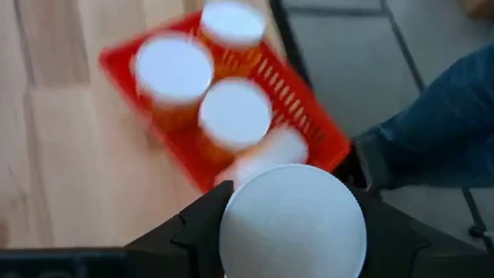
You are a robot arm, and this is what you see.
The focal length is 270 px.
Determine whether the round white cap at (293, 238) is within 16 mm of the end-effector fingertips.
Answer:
No
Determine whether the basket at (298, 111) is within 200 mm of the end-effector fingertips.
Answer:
Yes
